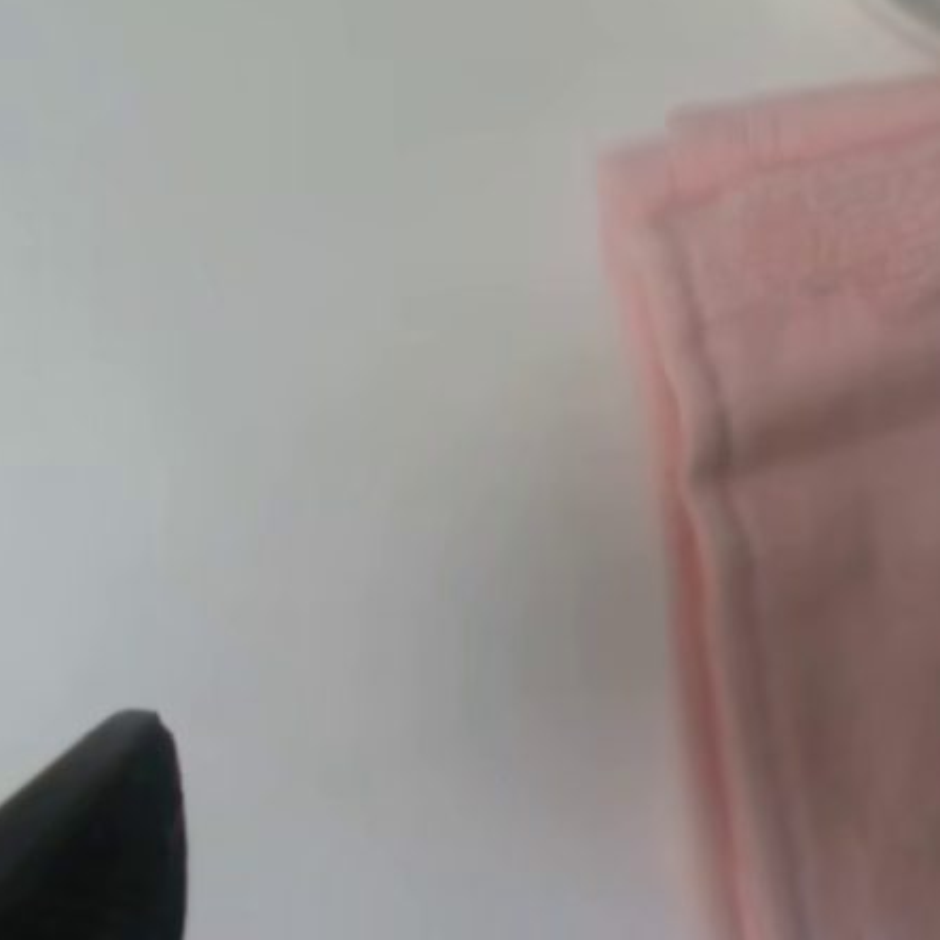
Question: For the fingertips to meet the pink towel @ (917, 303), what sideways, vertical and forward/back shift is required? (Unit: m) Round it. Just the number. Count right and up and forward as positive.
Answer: (0.05, 0.03, 0.06)

